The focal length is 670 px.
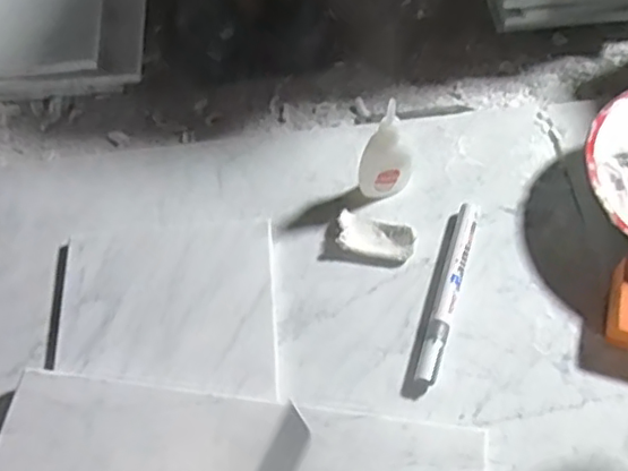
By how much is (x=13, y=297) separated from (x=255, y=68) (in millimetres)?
284

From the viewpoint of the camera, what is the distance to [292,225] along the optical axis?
0.516 meters

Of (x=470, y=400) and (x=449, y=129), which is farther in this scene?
(x=449, y=129)

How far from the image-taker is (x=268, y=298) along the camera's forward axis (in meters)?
0.481

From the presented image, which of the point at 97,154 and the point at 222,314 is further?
the point at 97,154

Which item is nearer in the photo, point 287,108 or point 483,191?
point 483,191

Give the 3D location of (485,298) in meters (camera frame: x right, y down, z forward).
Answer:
(0.124, 0.045, 0.477)

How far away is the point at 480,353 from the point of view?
0.453 meters

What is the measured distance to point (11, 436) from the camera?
425mm

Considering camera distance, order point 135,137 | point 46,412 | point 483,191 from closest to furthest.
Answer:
point 46,412
point 483,191
point 135,137

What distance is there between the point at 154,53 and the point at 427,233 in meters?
0.309

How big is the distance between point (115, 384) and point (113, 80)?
290 millimetres

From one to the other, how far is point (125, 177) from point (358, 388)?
0.261m

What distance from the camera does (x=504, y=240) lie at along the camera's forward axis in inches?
19.74

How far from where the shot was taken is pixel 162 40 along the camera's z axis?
628 mm

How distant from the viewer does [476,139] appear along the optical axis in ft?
1.811

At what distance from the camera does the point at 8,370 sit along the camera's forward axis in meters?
0.472

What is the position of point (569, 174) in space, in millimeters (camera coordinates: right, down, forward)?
(206, -49, 529)

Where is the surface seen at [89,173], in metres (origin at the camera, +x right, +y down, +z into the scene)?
(-0.185, -0.051, 0.555)

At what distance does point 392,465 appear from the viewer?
0.407 metres

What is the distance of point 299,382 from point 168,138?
0.821 ft

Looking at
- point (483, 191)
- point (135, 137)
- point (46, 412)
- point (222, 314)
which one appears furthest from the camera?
point (135, 137)

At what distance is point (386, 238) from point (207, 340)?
0.152 m
